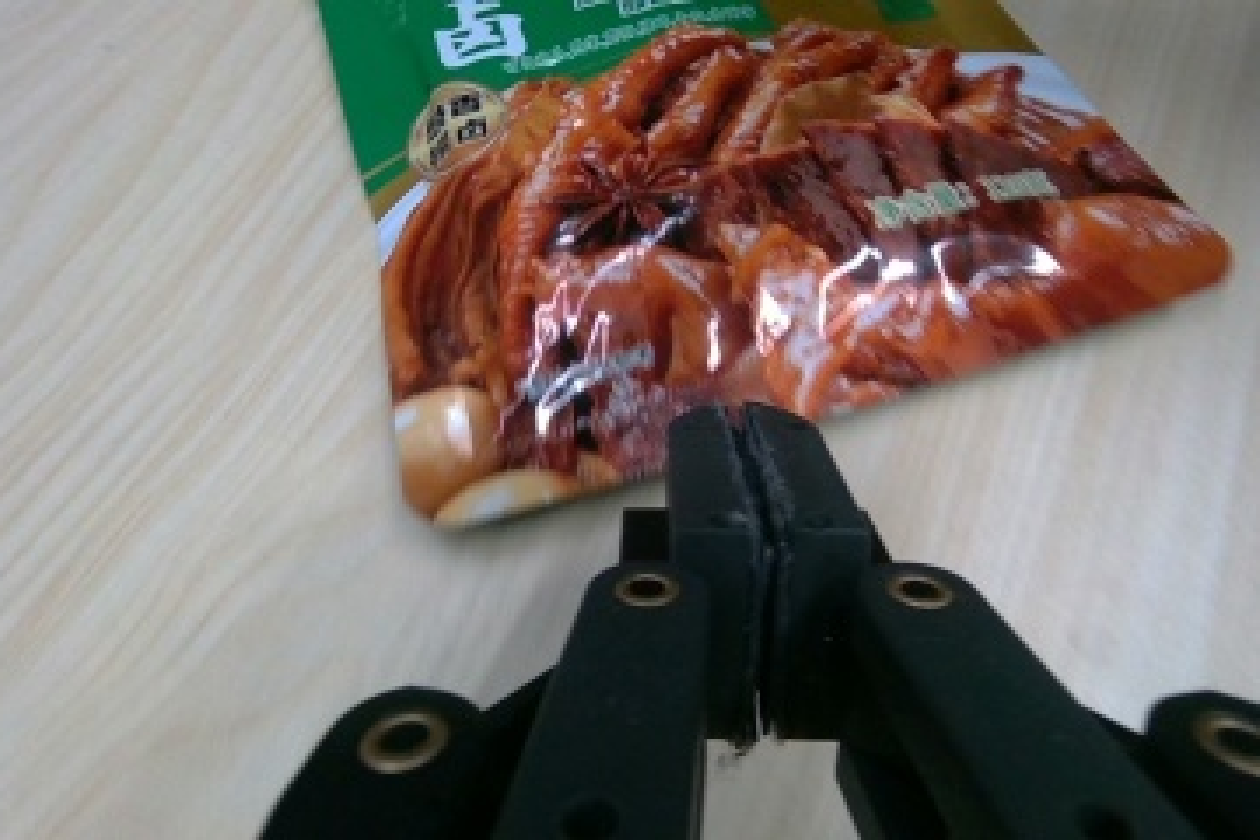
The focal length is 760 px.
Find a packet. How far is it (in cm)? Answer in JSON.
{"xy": [789, 204], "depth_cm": 15.1}
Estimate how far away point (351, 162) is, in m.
0.177
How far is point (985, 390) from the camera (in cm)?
14.3
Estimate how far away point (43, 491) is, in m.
0.142
